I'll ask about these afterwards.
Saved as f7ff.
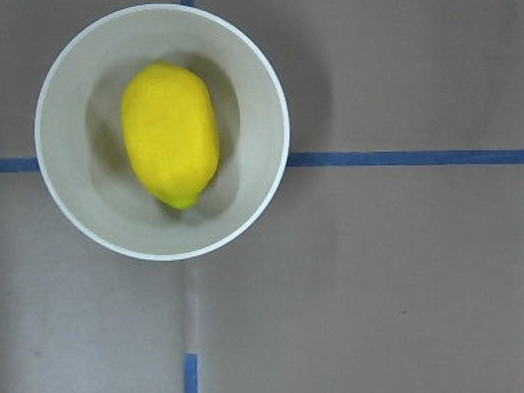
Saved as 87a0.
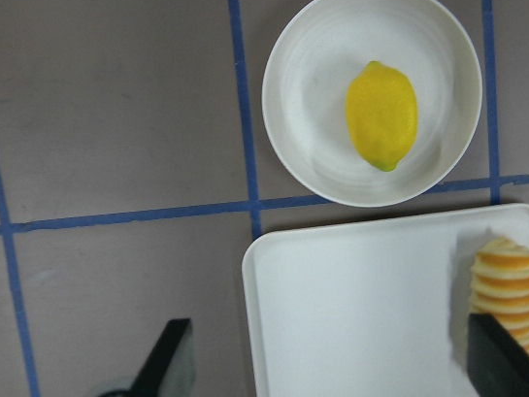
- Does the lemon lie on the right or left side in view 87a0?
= right
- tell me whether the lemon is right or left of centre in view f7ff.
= left
